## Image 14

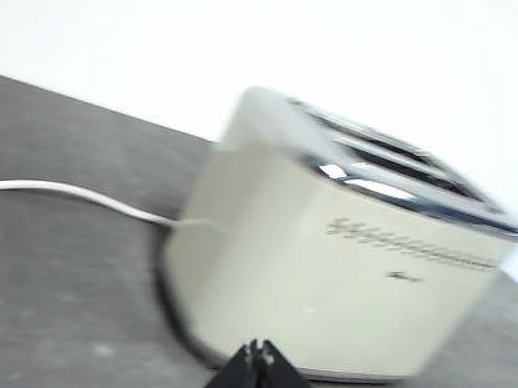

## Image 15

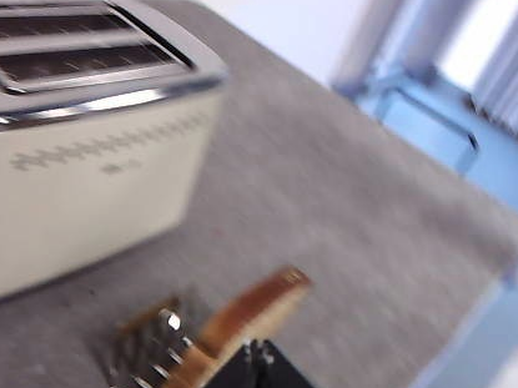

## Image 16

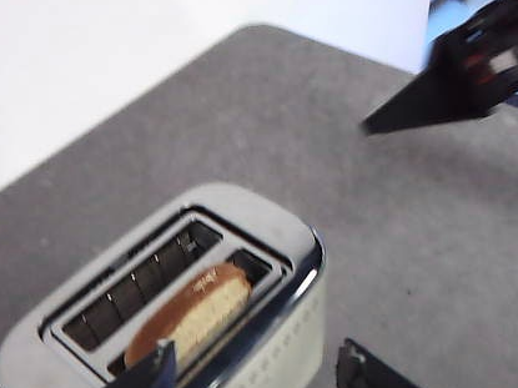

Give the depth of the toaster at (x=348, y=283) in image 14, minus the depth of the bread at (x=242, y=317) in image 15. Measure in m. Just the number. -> 0.070
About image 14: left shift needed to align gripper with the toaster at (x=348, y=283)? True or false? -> false
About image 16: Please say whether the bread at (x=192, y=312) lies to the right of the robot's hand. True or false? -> false
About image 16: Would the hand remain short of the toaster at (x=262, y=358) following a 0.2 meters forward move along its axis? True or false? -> true
